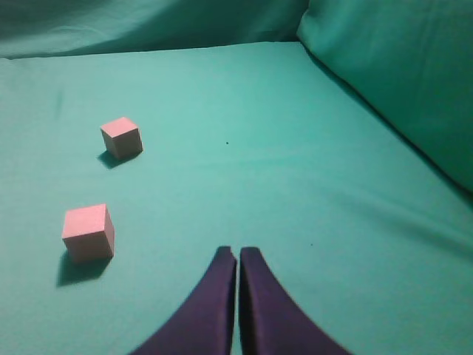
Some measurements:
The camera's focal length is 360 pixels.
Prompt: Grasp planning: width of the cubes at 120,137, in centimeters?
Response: approx. 4.1 cm

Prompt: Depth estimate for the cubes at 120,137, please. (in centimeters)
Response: approx. 38.0 cm

